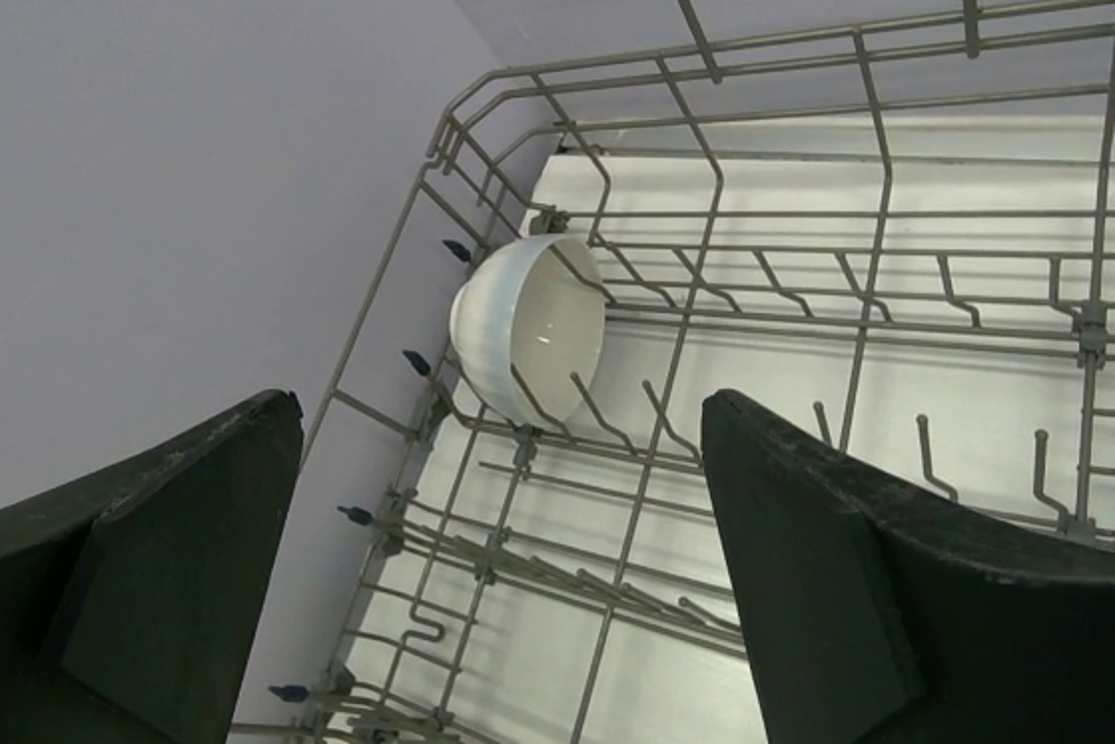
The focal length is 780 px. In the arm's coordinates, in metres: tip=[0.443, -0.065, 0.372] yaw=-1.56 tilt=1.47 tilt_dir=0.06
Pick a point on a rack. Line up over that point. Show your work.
Rack: pixel (874, 246)
Where the gripper would land: (818, 659)
Error right in the picture ≈ 0.083 m
Error up in the picture ≈ 0.229 m
Picture right, in the arm's axes = (cos(yaw), sin(yaw)) = (cos(-1.56), sin(-1.56)) = (0.011, -1.000)
Picture up, in the arm's axes = (-sin(yaw), cos(yaw)) = (1.000, 0.011)
Move = error right × picture right + error up × picture up = 0.083 × (0.011, -1.000) + 0.229 × (1.000, 0.011) = (0.230, -0.080) m
Target = tip + move = (0.443, -0.065) + (0.230, -0.080) = (0.673, -0.145) m
Length of the move = √(0.230² + (-0.080)²) = 0.244 m
Lined up before moving (within 0.02 m)? 0.244 ≥ 0.02, so no
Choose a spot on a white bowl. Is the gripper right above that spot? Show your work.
White bowl: pixel (525, 314)
Where the gripper would land: (818, 659)
Error right in the picture ≈ -0.117 m
Error up in the picture ≈ 0.189 m
Picture right, in the arm's axes = (cos(yaw), sin(yaw)) = (cos(-1.56), sin(-1.56)) = (0.011, -1.000)
Picture up, in the arm's axes = (-sin(yaw), cos(yaw)) = (1.000, 0.011)
Move = error right × picture right + error up × picture up = -0.117 × (0.011, -1.000) + 0.189 × (1.000, 0.011) = (0.188, 0.119) m
Target = tip + move = (0.443, -0.065) + (0.188, 0.119) = (0.631, 0.054) m
Length of the move = √(0.188² + 0.119²) = 0.222 m
Lined up (within 0.02 m)? 0.222 ≥ 0.02, so no
